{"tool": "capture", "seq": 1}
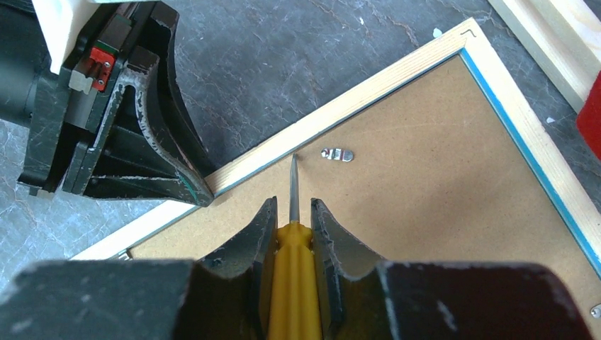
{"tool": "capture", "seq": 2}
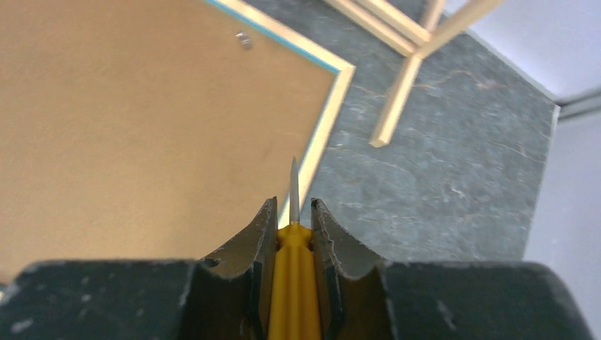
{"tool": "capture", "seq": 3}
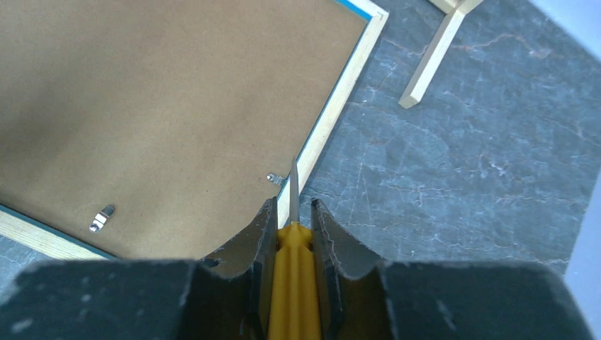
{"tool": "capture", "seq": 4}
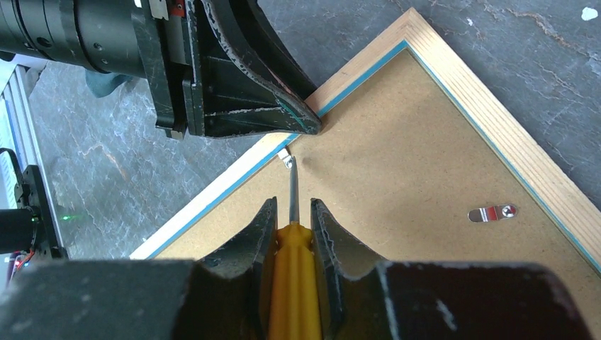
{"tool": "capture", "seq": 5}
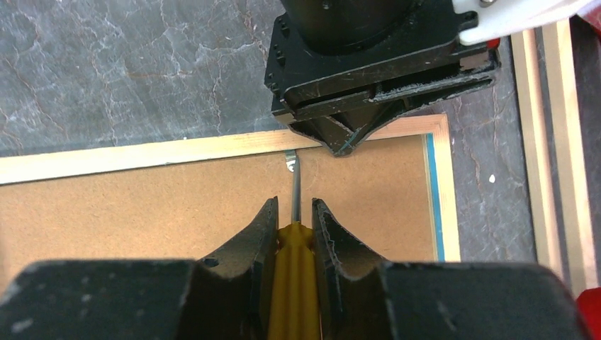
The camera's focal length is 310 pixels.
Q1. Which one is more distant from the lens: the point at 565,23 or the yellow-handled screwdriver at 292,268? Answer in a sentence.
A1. Out of the point at 565,23 and the yellow-handled screwdriver at 292,268, the one further from the camera is the point at 565,23.

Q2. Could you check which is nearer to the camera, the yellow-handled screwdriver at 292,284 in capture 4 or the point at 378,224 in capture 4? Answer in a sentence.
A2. Between the yellow-handled screwdriver at 292,284 in capture 4 and the point at 378,224 in capture 4, the one more in the foreground is the yellow-handled screwdriver at 292,284 in capture 4.

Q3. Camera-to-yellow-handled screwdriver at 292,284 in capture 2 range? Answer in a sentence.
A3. The yellow-handled screwdriver at 292,284 in capture 2 lies at roughly 3.6 inches from the camera.

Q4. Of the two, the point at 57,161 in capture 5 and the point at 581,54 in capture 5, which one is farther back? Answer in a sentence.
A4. Measured from the camera, the farther of the point at 57,161 in capture 5 and the point at 581,54 in capture 5 is the point at 581,54 in capture 5.

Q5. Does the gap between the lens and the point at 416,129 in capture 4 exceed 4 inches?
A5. Yes

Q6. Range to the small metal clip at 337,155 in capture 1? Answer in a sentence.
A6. The depth at the small metal clip at 337,155 in capture 1 is 8.6 inches.

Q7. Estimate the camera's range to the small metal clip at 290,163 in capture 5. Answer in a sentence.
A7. The distance between the camera and the small metal clip at 290,163 in capture 5 comes out to 8.8 inches.

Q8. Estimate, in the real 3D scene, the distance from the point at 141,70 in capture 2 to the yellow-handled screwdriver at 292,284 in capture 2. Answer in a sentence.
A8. The straight-line distance between the point at 141,70 in capture 2 and the yellow-handled screwdriver at 292,284 in capture 2 is 10.8 inches.

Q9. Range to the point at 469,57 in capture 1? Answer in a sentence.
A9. The point at 469,57 in capture 1 appears at a camera distance of 7.9 inches.

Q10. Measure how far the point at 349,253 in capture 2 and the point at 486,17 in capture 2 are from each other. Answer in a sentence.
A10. From the point at 349,253 in capture 2 to the point at 486,17 in capture 2 it is 19.3 inches.

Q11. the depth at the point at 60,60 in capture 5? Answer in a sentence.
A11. The point at 60,60 in capture 5 appears at a camera distance of 7.7 inches.

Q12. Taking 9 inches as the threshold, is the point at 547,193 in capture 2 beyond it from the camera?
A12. Yes

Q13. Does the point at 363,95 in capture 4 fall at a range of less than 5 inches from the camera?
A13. No

